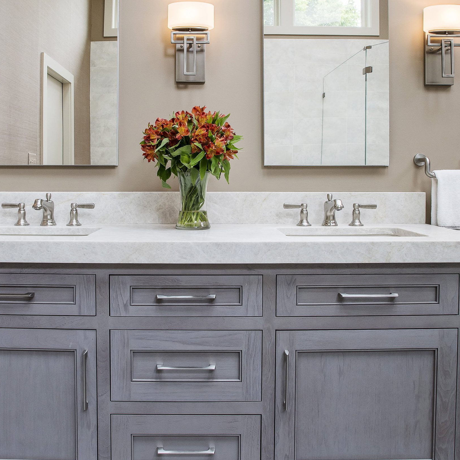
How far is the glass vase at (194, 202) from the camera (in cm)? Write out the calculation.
Opposite edges: (192, 167), (192, 230)
Physical size ~ 22.5 cm
Apparent size = 230 - 167 = 63 px
Focal length ~ 450 px
Distance = focal length * physical size / apparent size = 450 * 22.5 / 63 = 160.7 cm
